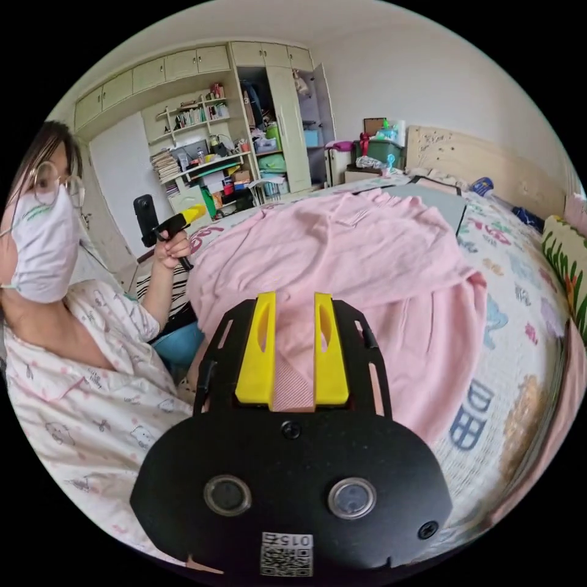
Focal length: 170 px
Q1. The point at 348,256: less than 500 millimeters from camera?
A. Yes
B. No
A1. A

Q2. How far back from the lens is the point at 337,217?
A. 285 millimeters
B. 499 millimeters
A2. B

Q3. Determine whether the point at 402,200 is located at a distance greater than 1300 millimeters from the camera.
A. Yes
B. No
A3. B

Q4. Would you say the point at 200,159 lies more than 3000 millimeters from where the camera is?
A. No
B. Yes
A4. A

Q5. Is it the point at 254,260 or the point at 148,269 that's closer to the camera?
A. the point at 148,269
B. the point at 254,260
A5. B

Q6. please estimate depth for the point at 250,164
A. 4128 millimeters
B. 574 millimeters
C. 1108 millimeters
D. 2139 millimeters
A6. D

